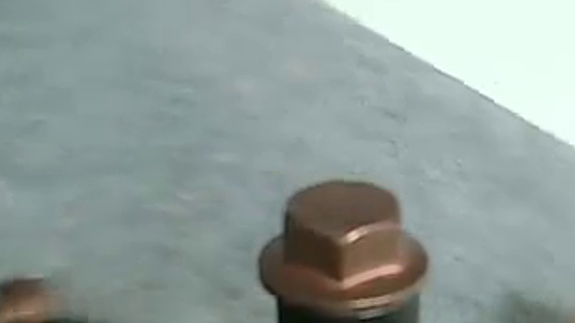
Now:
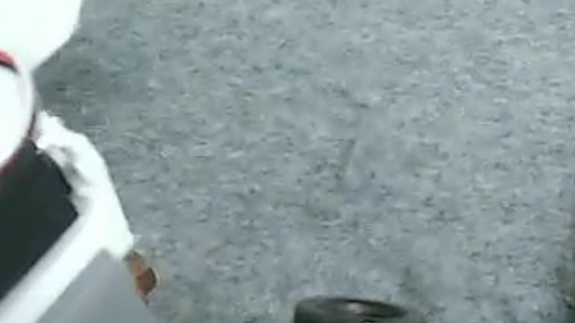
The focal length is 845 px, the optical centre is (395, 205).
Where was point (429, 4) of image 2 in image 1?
[384, 126]
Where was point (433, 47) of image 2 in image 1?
[378, 166]
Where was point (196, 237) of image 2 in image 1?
[115, 278]
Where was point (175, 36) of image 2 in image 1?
[143, 76]
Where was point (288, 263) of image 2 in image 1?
out of view
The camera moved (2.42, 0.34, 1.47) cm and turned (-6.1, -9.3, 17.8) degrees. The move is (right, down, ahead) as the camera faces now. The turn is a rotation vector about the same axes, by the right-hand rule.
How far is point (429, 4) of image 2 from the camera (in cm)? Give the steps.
Match in image 1: (384, 126)
Lens distortion: small
Corrected for the turn = (384, 126) rotated by (6.1, 9.3, -17.8) degrees = (482, 20)
Disparity in x = 482 - 429 = 53 px
Pixels from centre = 482 - 395 = 87 px
Depth = (focal length × move right - pixels from centre × move ahead) / disparity = (845 × 2.42 - 87 × 1.47) / 53 = (2044.9 - 127.89) / 53 = 1917.01 / 53 = 36.2 cm
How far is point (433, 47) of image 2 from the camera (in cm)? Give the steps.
Match in image 1: (378, 166)
Lens distortion: small
Corrected for the turn = (378, 166) rotated by (6.1, 9.3, -17.8) degrees = (489, 61)
Disparity in x = 489 - 433 = 56 px
Pixels from centre = 489 - 395 = 94 px
Depth = (focal length × move right - pixels from centre × move ahead) / disparity = (845 × 2.42 - 94 × 1.47) / 56 = (2044.9 - 138.18) / 56 = 1906.72 / 56 = 34.0 cm
